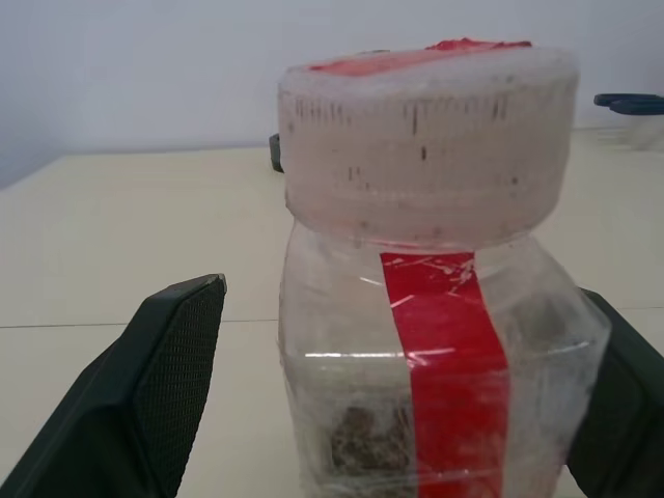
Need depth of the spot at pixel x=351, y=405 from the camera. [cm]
6.9 cm.
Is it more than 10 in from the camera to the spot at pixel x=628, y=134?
Yep.
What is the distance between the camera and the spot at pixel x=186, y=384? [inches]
2.9 in.
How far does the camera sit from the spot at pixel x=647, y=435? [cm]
6.1 cm.
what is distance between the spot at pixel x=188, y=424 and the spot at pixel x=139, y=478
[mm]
14 mm.
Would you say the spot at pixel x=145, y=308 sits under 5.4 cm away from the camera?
Nope.
